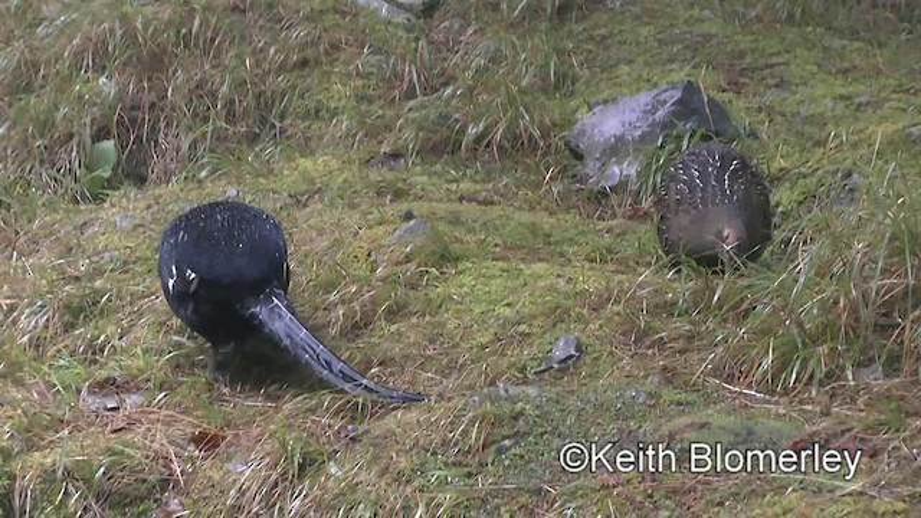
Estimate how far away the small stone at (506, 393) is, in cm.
435.2
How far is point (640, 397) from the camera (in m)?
4.30
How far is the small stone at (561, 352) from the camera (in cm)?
469.5
